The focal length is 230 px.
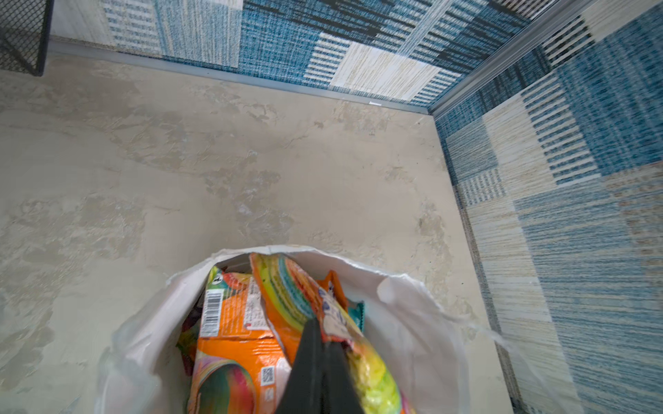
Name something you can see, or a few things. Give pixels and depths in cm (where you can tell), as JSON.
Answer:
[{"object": "bag", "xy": [412, 297]}, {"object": "barcode", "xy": [212, 313], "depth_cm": 18.9}]

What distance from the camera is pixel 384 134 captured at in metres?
0.576

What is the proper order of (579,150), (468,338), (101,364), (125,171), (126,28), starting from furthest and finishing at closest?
(468,338)
(579,150)
(126,28)
(125,171)
(101,364)

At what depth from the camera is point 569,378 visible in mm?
453

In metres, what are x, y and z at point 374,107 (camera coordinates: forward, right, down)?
(0.586, 0.142, -0.219)

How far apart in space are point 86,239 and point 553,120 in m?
0.823

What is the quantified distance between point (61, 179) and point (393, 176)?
0.576m

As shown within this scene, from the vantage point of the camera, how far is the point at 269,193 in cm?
42.0

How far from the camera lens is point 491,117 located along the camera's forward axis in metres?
0.573

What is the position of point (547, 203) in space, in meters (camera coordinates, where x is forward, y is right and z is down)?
(0.478, 0.474, 0.006)

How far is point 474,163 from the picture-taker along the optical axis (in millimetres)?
613

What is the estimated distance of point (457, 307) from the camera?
514 mm

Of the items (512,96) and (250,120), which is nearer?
(250,120)

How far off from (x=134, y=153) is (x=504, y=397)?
83.9 centimetres

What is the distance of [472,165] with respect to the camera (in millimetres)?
618

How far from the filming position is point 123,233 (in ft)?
1.062

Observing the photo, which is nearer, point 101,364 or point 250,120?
point 101,364

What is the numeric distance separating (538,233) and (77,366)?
0.795 meters
